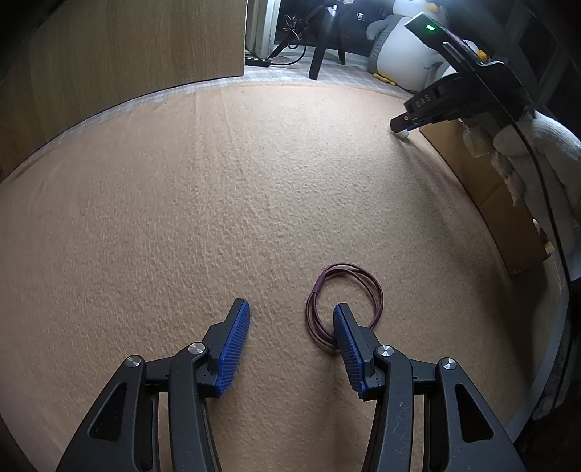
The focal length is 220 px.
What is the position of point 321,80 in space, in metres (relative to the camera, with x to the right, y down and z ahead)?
(0.048, -0.275, 0.291)

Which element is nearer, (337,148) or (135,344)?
(135,344)

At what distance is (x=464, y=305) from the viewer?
14.7 centimetres

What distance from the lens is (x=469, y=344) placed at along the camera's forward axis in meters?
0.131

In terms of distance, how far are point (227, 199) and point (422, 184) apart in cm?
19.4

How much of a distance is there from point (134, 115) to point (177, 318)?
10.44 inches

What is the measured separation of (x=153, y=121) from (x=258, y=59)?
241 millimetres

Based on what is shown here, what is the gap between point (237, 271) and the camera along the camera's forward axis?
13.5 centimetres

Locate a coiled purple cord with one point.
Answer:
[345,294]

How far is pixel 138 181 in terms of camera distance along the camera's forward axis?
15.3 centimetres

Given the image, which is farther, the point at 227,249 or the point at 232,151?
the point at 232,151

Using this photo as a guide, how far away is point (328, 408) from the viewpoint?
10.5 cm

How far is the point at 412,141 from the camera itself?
0.243m

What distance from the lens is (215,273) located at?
132 millimetres

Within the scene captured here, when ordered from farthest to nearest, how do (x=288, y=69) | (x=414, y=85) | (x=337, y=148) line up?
1. (x=414, y=85)
2. (x=288, y=69)
3. (x=337, y=148)

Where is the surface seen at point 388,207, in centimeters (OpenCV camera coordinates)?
(8.2, -3.4, 17.7)

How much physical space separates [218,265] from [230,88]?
25.1 centimetres

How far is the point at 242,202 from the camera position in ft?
0.516
